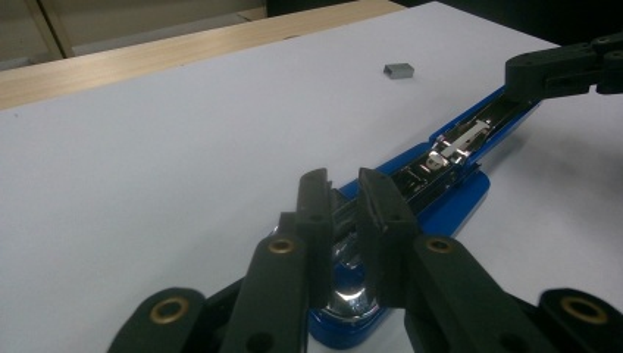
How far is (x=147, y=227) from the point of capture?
0.15 metres

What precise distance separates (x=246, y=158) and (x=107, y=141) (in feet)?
0.26

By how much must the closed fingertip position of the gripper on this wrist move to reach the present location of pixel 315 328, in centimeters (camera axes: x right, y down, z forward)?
(-0.8, 4.9, 0.5)

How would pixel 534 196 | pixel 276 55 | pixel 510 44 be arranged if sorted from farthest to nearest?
1. pixel 510 44
2. pixel 276 55
3. pixel 534 196

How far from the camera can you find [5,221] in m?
0.14

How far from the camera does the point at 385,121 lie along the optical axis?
23.1 centimetres

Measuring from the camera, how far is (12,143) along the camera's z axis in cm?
17.5

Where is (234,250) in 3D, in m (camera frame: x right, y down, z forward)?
(-0.035, 0.033, 0.144)

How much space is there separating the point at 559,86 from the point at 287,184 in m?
0.16

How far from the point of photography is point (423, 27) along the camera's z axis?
1.246 ft

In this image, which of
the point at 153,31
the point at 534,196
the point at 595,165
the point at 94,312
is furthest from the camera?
the point at 153,31

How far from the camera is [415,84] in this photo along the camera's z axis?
0.905 ft

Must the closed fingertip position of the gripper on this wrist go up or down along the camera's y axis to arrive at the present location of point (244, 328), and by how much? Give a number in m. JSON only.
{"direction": "down", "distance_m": 0.016}

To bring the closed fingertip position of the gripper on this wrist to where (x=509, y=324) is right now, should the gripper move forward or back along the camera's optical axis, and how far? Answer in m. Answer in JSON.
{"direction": "back", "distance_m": 0.064}

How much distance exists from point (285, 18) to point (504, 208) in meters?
0.35

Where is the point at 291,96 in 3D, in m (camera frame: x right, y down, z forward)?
(-0.015, -0.061, 0.240)

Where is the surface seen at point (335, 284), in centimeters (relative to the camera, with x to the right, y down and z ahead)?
(0.8, 3.5, 10.5)

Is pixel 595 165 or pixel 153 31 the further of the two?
pixel 153 31

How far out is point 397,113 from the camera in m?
0.24

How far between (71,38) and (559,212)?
1.42 metres

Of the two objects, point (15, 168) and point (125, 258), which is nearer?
point (125, 258)

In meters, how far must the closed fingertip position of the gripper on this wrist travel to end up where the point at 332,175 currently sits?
0.07

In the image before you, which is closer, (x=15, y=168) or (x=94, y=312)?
(x=94, y=312)

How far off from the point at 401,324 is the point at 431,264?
78mm

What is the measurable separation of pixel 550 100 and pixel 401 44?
0.485 ft

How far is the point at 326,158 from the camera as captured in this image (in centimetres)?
19.6

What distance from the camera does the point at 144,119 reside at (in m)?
0.20
